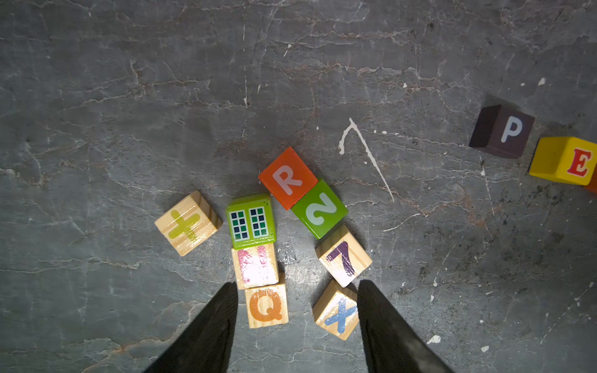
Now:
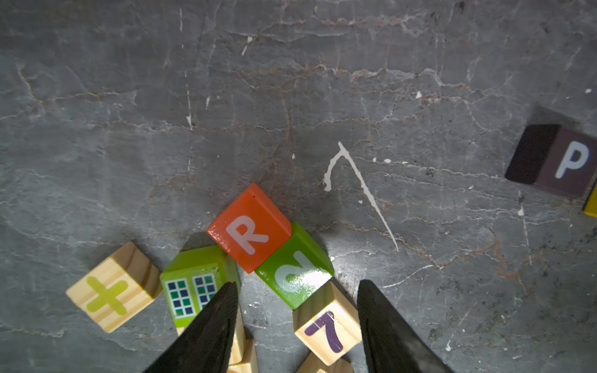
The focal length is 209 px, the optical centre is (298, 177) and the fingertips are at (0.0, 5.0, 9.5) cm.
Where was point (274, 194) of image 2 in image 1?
[303, 156]
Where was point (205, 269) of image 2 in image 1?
[258, 203]
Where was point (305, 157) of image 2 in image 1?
[325, 128]
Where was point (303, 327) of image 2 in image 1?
[325, 254]
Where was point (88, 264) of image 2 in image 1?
[164, 208]
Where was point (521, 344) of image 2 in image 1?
[492, 281]
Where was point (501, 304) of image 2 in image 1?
[473, 247]
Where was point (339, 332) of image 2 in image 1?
[352, 259]
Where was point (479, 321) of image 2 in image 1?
[457, 261]
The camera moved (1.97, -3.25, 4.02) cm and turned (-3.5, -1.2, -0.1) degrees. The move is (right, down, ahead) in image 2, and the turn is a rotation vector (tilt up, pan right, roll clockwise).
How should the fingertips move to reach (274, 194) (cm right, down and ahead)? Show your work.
In image 1: (303, 156)
Lens distortion: small
With the camera's turn undone = (303, 156) rotated by (3.5, 1.2, 0.1) degrees = (307, 143)
Disparity in y = 143 - 194 = -51 px
Pixels from centre = 143 - 177 = -34 px
Depth = (focal length · move down - pixels from centre · move ahead) / disparity = (209 · (-3.25) - (-34) · 4.02) / (-51) = (-679.25 - (-136.68)) / (-51) = -542.57 / (-51) = 10.6 cm
Right of the camera = (x - centre x) · depth / focal length = (274 - 298) · 10.6 / 209 = -1.2 cm
Down from the camera = (y - centre y) · depth / focal length = (194 - 177) · 10.6 / 209 = 0.9 cm
From the fingertips = (right, down, depth) - fingertips = (-1.2, 0.9, 10.6) - (0.0, 5.0, 9.5) = (-1.2, -4.1, 1.1) cm
Between the fingers? no
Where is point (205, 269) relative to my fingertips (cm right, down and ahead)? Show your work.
In image 1: (258, 203)
Lens distortion: small
With the camera's turn undone = (258, 203) rotated by (3.5, 1.2, 0.1) degrees = (263, 190)
Disparity in y = 190 - 269 = -79 px
Pixels from centre = 190 - 177 = 13 px
Depth = (focal length · move down - pixels from centre · move ahead) / disparity = (209 · (-3.25) - 13 · 4.02) / (-79) = (-679.25 - 52.26) / (-79) = -731.51 / (-79) = 9.3 cm
Right of the camera ≈ -4.1 cm
Down from the camera ≈ 3.8 cm
From the fingertips = (right, down, depth) - fingertips = (-4.1, 3.8, 9.3) - (0.0, 5.0, 9.5) = (-4.1, -1.2, -0.2) cm
Between the fingers? maybe
